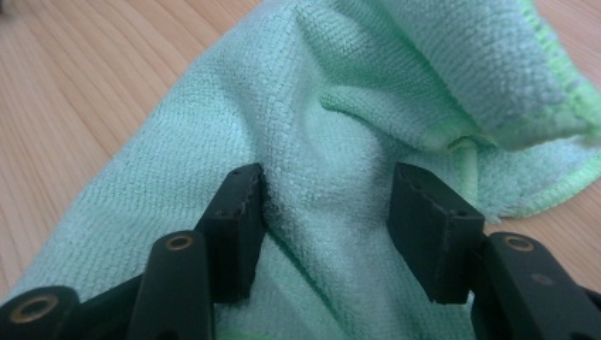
which is deeper the spot at column 149, row 68 or the cloth @ column 369, row 91

the spot at column 149, row 68

Guess how far the spot at column 296, row 159 is from the lens. Give it in centimetres. No need to be exact.

around 9 centimeters

what depth is the spot at column 498, row 157 at
Give it in centimetres. No need to be exact.

around 9 centimeters

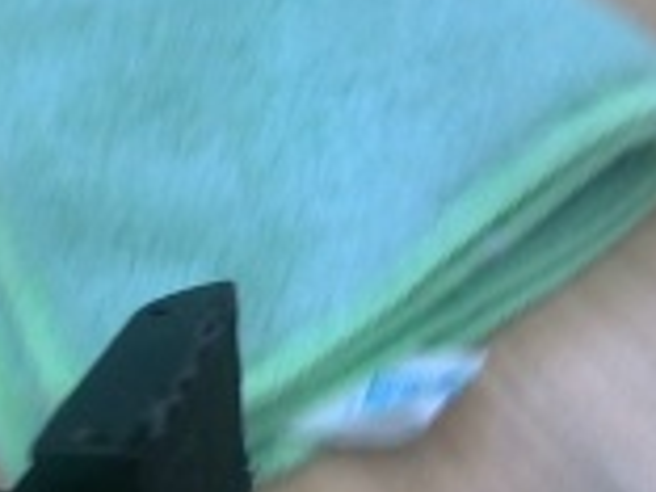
which is deeper the spot at column 69, row 69 or the spot at column 431, row 388

the spot at column 69, row 69

Guess how far the cloth @ column 258, row 149 is from the lens. Give it in centimetres. No need to be exact.

around 17 centimeters

what depth is the spot at column 128, row 393 at
Give it in centimetres. No need to be exact.

around 7 centimeters

